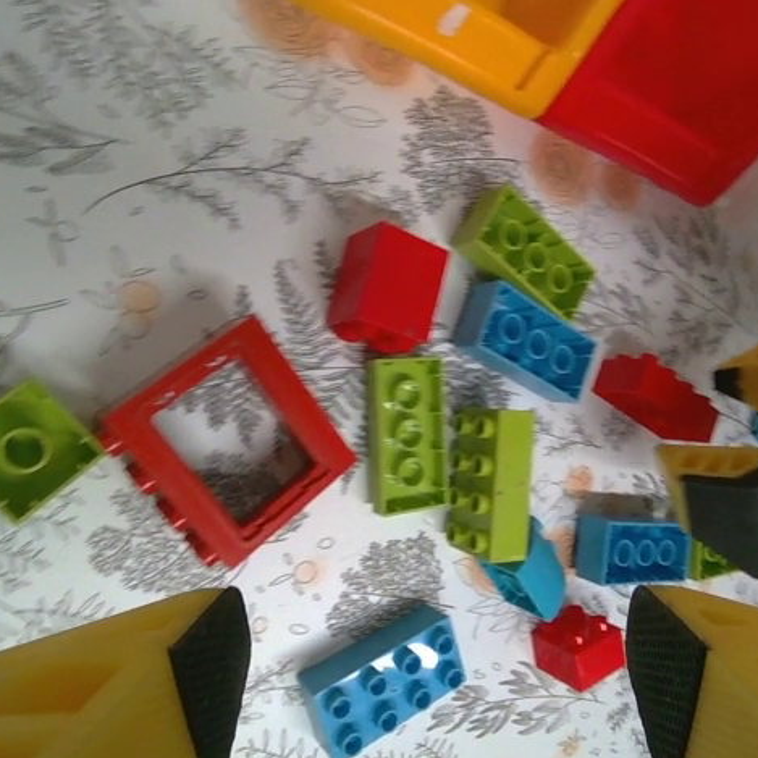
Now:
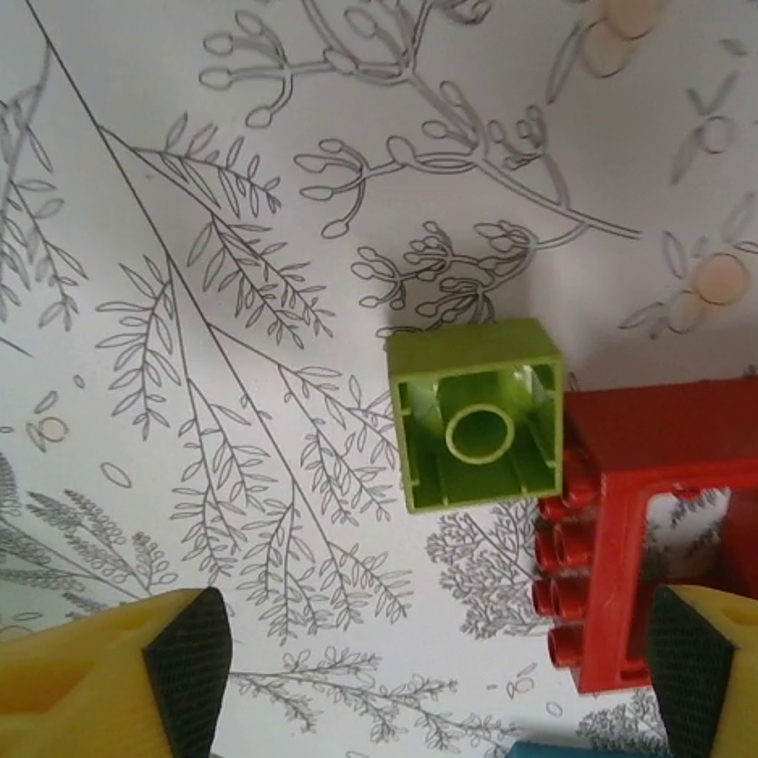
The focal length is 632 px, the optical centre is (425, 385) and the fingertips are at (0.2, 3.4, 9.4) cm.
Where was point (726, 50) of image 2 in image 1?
[33, 192]
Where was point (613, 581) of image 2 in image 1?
[174, 480]
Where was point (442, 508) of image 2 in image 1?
[37, 508]
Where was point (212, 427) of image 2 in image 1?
out of view
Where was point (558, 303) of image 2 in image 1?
[48, 362]
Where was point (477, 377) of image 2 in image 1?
out of view
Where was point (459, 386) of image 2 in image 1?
out of view
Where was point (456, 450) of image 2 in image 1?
[16, 468]
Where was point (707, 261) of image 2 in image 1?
[121, 291]
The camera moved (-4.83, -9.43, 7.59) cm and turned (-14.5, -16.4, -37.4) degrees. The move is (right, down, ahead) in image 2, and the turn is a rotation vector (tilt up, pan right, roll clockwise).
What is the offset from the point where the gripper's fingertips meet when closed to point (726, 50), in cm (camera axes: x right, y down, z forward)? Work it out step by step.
In image 1: (33, 192)
Lens distortion: small
With the camera's turn undone = (33, 192) rotated by (14.5, 16.4, 37.4) degrees = (451, -125)
Shift in x = 451 - 726 = -275 px
Pixels from centre = 451 - 425 = 26 px
Depth = (focal length * move right - pixels from centre * move ahead) / shift = (632 * (-4.83) - 26 * 7.59) / (-275) = (-3052.56 - 197.34) / (-275) = -3249.9 / (-275) = 11.8 cm
Right of the camera = (x - centre x) * depth / focal length = (726 - 425) * 11.8 / 632 = 5.6 cm
Down from the camera = (y - centre y) * depth / focal length = (50 - 385) * 11.8 / 632 = -6.3 cm
From the fingertips = (right, down, depth) - fingertips = (5.6, -6.3, 11.8) - (0.2, 3.4, 9.4) = (5.4, -9.7, 2.4) cm
Between the fingers? no
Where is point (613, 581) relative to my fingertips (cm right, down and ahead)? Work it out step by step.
In image 1: (174, 480)
Lens distortion: small
With the camera's turn undone = (174, 480) rotated by (14.5, 16.4, 37.4) degrees = (397, 220)
Shift in y = 220 - 581 = -361 px
Pixels from centre = 220 - 385 = -165 px
Depth = (focal length * move down - pixels from centre * move ahead) / shift = (632 * (-9.43) - (-165) * 7.59) / (-361) = (-5959.76 - (-1252.35)) / (-361) = -4707.41 / (-361) = 13.0 cm
Right of the camera = (x - centre x) * depth / focal length = (613 - 425) * 13.0 / 632 = 3.9 cm
Down from the camera = (y - centre y) * depth / focal length = (581 - 385) * 13.0 / 632 = 4.0 cm
From the fingertips = (right, down, depth) - fingertips = (3.9, 4.0, 13.0) - (0.2, 3.4, 9.4) = (3.7, 0.6, 3.6) cm
Between the fingers? no
